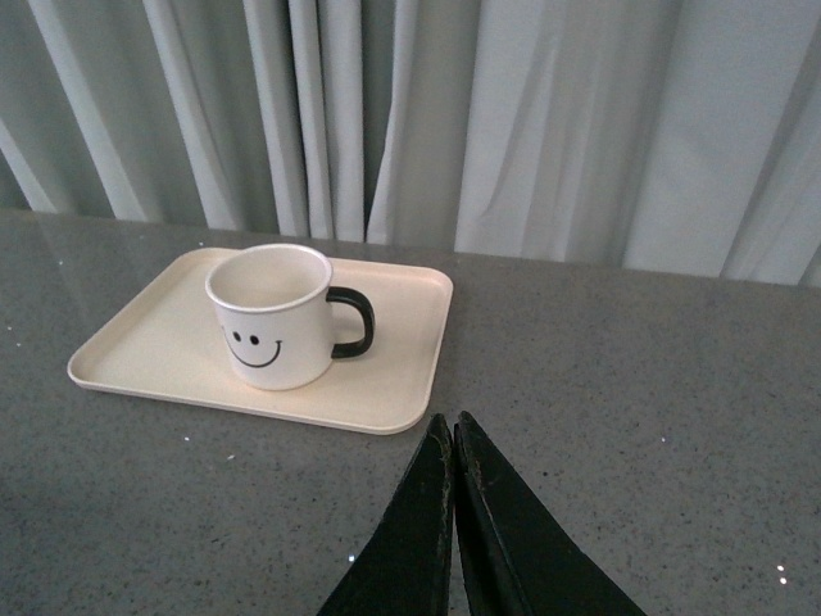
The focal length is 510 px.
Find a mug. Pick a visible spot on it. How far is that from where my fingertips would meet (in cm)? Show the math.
Where the fingertips would meet: pixel (451, 428), depth ≈ 10.0 cm
Mug: pixel (272, 294), depth ≈ 43.0 cm
Forward = object depth − fingertip depth = 43.0 − 10.0 = 33.0 cm
Right of the fingertips ≈ -12.4 cm
Down from the fingertips ≈ -3.9 cm
Distance = √(forward² + right² + down²) = √(33.0² + (-12.4)² + (-3.9)²) = 35.5 cm
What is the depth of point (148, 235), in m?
0.647
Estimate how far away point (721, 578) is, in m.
0.292
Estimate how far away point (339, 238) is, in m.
0.625
